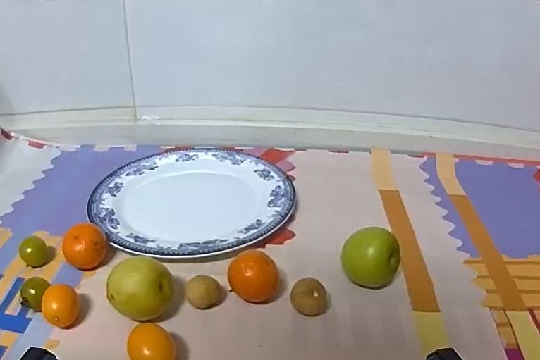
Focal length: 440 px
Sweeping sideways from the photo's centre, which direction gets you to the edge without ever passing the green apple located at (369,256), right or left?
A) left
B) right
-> A)
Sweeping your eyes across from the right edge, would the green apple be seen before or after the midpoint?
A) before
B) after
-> A)
